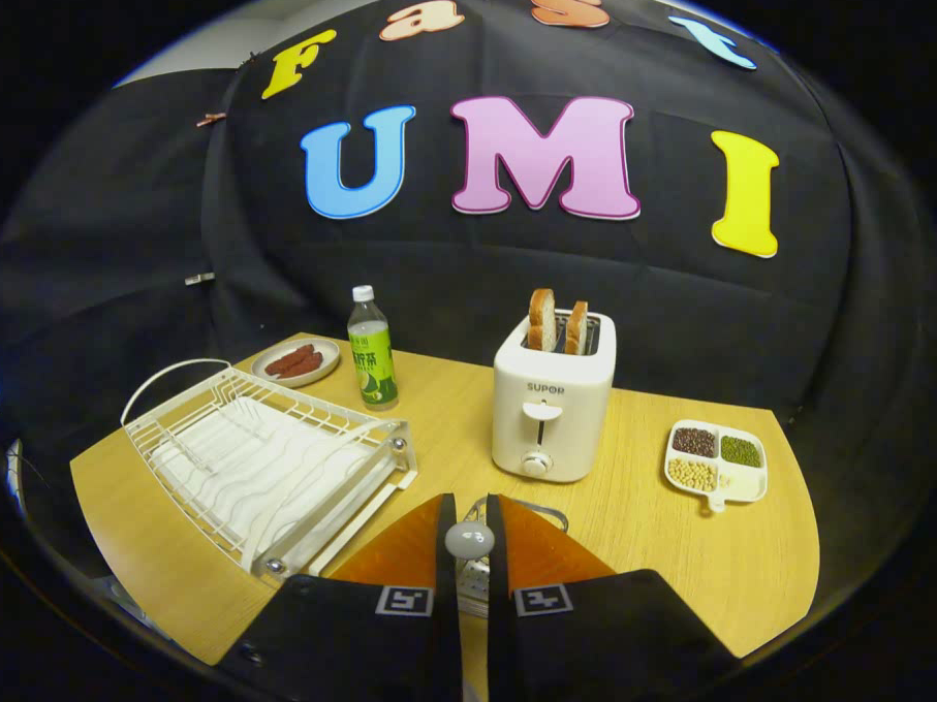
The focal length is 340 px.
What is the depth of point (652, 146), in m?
0.427
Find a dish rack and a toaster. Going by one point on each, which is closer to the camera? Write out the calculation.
Dish rack: at (275, 463), depth ≈ 36.8 cm
Toaster: at (551, 385), depth ≈ 30.4 cm
Compare the depths: 30.4 < 36.8
Closer to the camera: toaster
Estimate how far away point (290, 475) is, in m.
0.352
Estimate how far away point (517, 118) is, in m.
0.472
